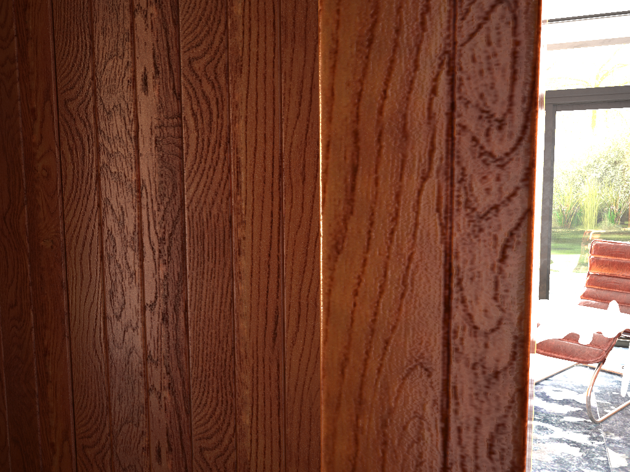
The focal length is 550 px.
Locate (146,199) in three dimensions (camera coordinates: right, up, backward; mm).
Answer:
(-375, 82, -1216)

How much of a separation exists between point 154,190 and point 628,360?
10.1ft

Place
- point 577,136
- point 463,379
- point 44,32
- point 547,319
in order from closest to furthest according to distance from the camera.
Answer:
1. point 463,379
2. point 44,32
3. point 547,319
4. point 577,136

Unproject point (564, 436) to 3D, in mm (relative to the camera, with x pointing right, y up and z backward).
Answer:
(1291, -1039, -2823)

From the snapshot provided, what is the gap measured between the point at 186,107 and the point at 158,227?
10.7 inches

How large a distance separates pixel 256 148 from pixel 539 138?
28.0 inches

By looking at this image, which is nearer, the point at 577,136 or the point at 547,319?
the point at 547,319

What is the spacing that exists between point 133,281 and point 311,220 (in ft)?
1.54

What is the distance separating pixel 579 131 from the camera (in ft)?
14.2

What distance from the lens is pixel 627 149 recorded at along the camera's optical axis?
4.22m

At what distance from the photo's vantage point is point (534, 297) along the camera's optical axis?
48 cm

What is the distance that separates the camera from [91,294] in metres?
1.31

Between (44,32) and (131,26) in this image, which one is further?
(44,32)

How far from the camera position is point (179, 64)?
115 centimetres

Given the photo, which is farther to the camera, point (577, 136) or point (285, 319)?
point (577, 136)

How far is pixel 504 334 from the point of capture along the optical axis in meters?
0.37

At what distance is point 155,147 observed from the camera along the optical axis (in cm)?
119

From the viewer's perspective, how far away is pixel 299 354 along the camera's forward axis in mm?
1104

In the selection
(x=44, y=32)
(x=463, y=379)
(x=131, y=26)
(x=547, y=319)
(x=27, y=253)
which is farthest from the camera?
(x=547, y=319)

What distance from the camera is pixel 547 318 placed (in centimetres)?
328

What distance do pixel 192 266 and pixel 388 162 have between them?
864mm

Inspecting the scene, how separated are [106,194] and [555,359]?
146 inches

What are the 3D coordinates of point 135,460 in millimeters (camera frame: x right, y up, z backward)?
(-430, -536, -1305)
